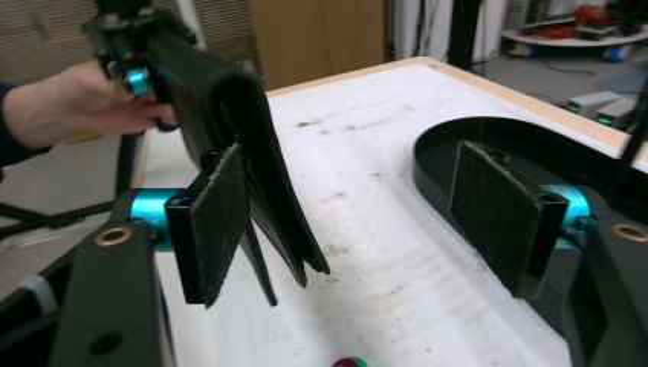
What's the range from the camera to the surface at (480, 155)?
about 9.1 centimeters
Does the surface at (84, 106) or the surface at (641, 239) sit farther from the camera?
the surface at (84, 106)
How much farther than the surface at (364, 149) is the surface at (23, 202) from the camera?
about 129.6 centimeters
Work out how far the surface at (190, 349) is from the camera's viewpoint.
about 22.5 centimeters
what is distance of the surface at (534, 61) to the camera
about 249.7 centimeters
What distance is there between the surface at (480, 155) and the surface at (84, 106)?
about 35.1 centimeters
